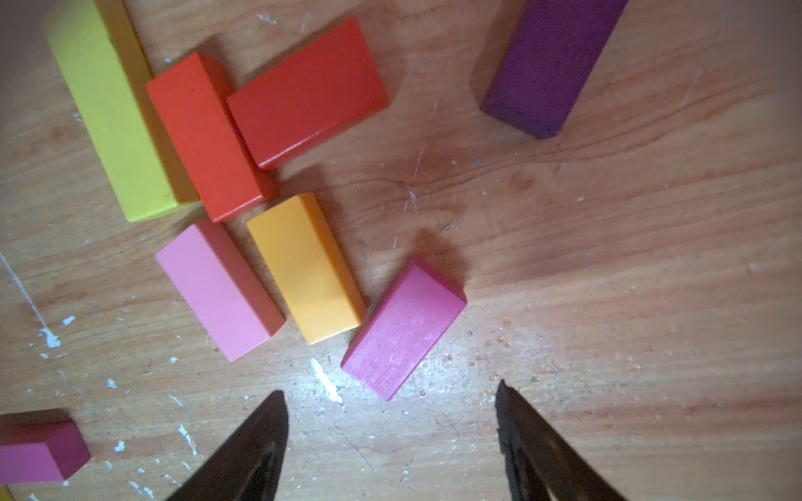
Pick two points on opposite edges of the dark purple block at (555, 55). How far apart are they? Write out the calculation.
Physical size ≈ 2.9 cm
Endpoints: (514, 35), (589, 73)
Size in the image = √((589 − 514)² + (73 − 35)²) = 84 px
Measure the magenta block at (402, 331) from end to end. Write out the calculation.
Physical size ≈ 6.1 cm
Endpoints: (364, 384), (442, 276)
Size in the image = √((442 − 364)² + (384 − 276)²) = 133 px
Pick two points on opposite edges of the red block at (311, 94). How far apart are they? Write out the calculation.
Physical size ≈ 6.0 cm
Endpoints: (242, 134), (373, 60)
Size in the image = √((373 − 242)² + (134 − 60)²) = 150 px
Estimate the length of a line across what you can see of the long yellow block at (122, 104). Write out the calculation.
Physical size ≈ 3.2 cm
Endpoints: (83, 120), (147, 94)
Size in the image = √((147 − 83)² + (120 − 94)²) = 69 px
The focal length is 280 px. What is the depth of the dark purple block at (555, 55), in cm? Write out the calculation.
Distance from the camera = focal length × physical size ÷ size in the image = 280 × 2.9 ÷ 84 = 9.7 cm
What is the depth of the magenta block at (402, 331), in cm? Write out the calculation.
Distance from the camera = focal length × physical size ÷ size in the image = 280 × 6.1 ÷ 133 = 12.8 cm
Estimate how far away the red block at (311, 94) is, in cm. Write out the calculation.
Distance from the camera = focal length × physical size ÷ size in the image = 280 × 6.0 ÷ 150 = 11.2 cm
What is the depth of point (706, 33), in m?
0.10
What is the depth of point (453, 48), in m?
0.12
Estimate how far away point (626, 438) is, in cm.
14.0
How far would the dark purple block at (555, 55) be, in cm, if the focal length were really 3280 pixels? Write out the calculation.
Distance from the camera = focal length × physical size ÷ size in the image = 3280 × 2.9 ÷ 84 = 113.2 cm
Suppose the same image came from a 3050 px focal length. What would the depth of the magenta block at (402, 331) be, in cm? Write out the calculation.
Distance from the camera = focal length × physical size ÷ size in the image = 3050 × 6.1 ÷ 133 = 139.9 cm
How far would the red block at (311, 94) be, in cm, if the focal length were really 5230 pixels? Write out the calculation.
Distance from the camera = focal length × physical size ÷ size in the image = 5230 × 6.0 ÷ 150 = 209.2 cm
